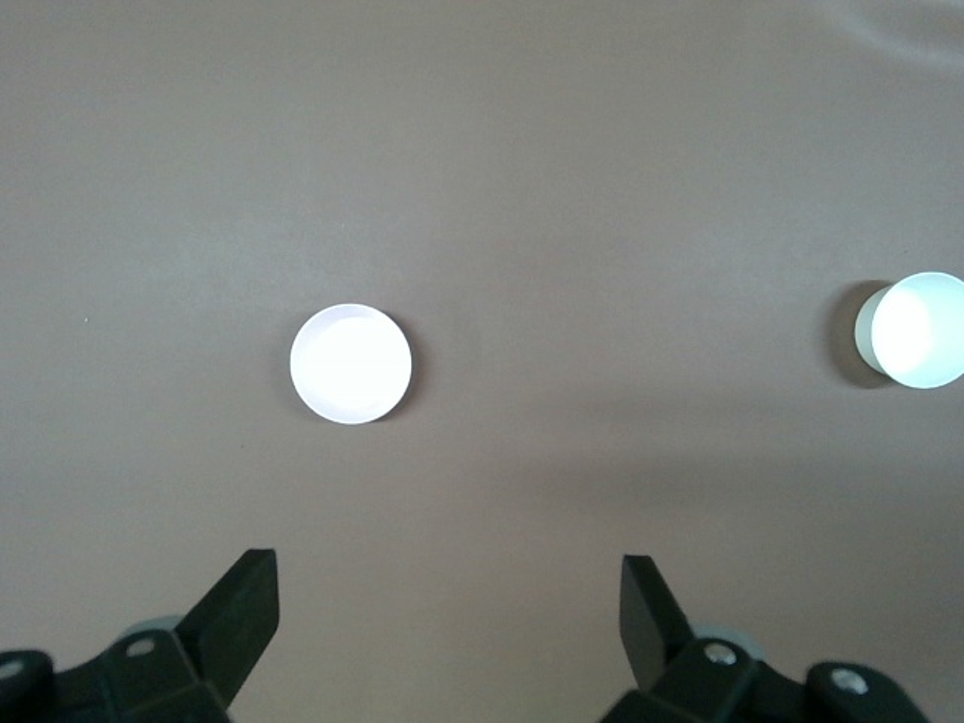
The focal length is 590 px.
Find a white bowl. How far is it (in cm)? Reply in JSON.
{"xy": [350, 350], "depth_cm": 60.7}
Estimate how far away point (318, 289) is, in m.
0.612
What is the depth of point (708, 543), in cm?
63.9
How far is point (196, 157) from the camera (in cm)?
59.8
